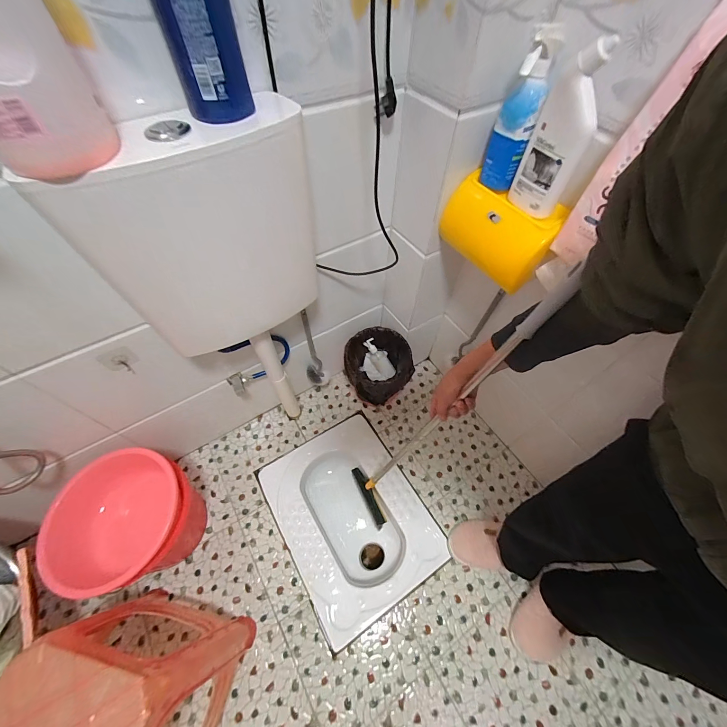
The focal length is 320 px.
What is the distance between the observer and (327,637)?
85.8 cm

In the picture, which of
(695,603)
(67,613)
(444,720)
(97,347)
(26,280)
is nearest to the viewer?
(695,603)

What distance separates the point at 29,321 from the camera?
1.764ft

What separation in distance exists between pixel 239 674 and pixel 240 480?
0.48 metres

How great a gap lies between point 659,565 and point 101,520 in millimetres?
1122

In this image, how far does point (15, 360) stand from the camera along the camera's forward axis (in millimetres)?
569

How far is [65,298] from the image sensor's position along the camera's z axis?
21.58 inches

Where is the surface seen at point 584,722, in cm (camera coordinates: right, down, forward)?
(52.9, 86.2, 76.0)

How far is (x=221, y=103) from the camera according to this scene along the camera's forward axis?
1.355 ft

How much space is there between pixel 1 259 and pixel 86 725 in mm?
697

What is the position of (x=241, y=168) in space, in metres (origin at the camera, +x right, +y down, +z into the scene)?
(-0.175, -0.280, 0.455)

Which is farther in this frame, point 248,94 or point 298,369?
point 298,369

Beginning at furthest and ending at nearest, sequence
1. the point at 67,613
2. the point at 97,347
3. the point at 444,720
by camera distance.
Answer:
1. the point at 67,613
2. the point at 444,720
3. the point at 97,347

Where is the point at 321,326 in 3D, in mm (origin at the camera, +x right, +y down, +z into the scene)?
(-137, -118, 1020)

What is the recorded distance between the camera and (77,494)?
0.75m

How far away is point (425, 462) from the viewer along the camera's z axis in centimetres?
111.3

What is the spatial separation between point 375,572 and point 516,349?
3.106ft

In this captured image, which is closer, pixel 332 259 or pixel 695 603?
pixel 695 603

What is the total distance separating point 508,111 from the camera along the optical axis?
21.69 inches

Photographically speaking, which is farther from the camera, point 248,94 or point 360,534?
point 360,534

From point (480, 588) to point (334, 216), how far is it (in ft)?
3.60

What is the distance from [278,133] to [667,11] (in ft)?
1.78

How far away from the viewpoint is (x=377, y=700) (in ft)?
2.59
